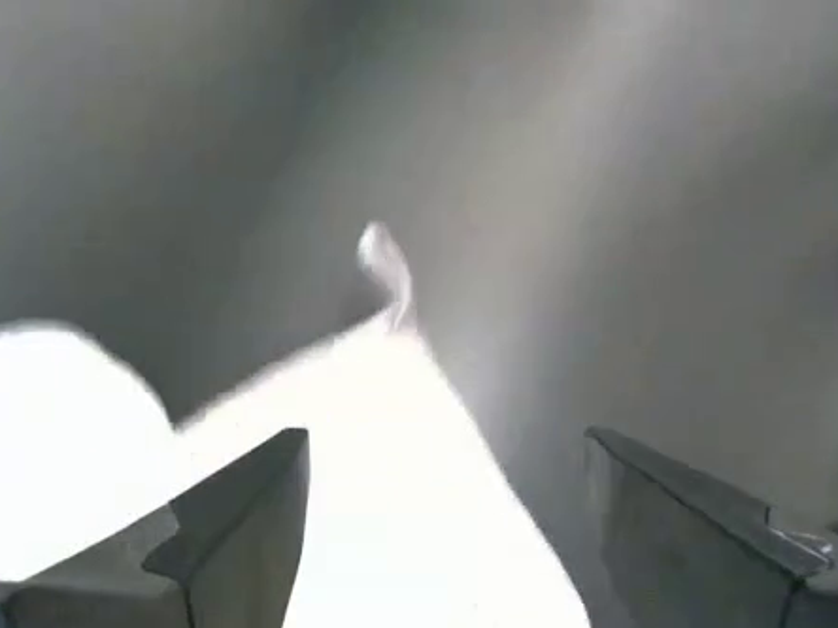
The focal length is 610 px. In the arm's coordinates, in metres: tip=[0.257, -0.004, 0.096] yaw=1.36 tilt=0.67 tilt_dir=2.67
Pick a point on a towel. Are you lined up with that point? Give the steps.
Towel: pixel (31, 434)
Spot straight below the gripper: (362, 494)
Gap right in the image ~ -0.108 m
Gap up in the image ~ 0.018 m
Image right, in the arm's axes = (cos(yaw), sin(yaw)) = (cos(1.36), sin(1.36)) = (0.209, 0.978)
Image up, in the arm's axes = (-sin(yaw), cos(yaw)) = (-0.978, 0.209)
Move = gap right * image right + gap up * image up = -0.108 * (0.209, 0.978) + 0.018 * (-0.978, 0.209) = (-0.040, -0.102) m
Goal = tip + move = (0.257, -0.004) + (-0.040, -0.102) = (0.217, -0.106) m
Length of the move = sqrt((-0.040)**2 + (-0.102)**2) = 0.110 m
Lined up (within 0.02 m)? 0.110 >= 0.02, so no
